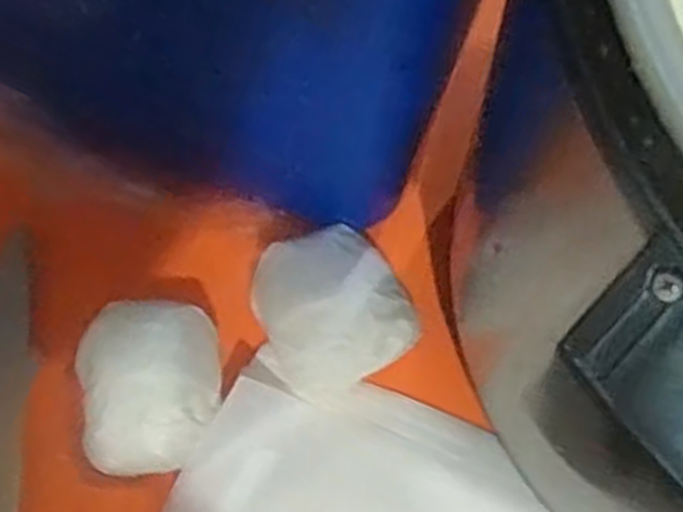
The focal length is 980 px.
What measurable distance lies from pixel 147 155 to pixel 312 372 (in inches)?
6.31

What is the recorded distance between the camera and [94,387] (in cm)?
50.8

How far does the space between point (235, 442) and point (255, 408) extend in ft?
0.067

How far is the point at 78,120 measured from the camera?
55.0 cm

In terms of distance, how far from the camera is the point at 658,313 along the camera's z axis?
23.6cm

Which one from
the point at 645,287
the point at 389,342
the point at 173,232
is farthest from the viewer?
the point at 173,232

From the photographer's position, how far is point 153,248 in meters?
0.573

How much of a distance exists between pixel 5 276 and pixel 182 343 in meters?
0.123

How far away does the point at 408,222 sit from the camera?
58.9 centimetres

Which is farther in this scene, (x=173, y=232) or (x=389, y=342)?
(x=173, y=232)

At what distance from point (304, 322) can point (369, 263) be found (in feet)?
0.169

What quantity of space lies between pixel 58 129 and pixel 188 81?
0.258 ft

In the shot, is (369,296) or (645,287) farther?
(369,296)

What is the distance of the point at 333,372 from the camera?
51.7cm

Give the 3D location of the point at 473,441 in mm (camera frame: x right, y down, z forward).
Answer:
(72, 102, 536)

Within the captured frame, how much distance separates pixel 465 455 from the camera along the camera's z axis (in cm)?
53.0

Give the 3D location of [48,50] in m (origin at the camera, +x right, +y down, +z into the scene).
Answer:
(-0.158, -0.110, 0.523)

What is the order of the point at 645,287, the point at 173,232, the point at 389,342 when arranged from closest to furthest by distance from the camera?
the point at 645,287 → the point at 389,342 → the point at 173,232

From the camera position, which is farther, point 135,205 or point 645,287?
point 135,205

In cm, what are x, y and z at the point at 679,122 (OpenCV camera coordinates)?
(8.3, -3.3, 24.1)

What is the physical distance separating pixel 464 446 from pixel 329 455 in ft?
0.244

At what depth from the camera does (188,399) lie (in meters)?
0.509

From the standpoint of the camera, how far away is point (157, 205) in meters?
0.570
